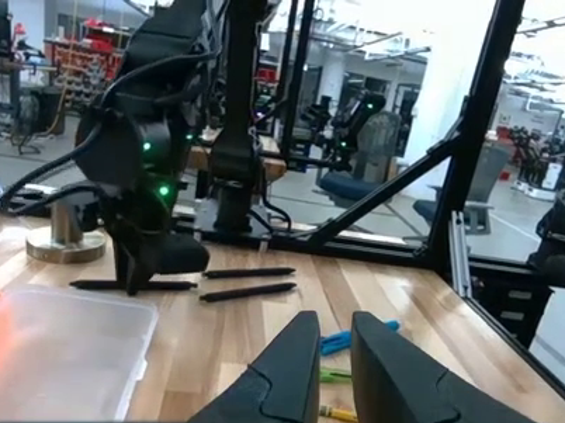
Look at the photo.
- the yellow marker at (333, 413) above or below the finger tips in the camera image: below
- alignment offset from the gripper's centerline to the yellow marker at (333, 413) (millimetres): right: 19 / down: 201
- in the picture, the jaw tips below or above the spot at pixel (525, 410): above
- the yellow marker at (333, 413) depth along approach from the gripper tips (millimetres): 221
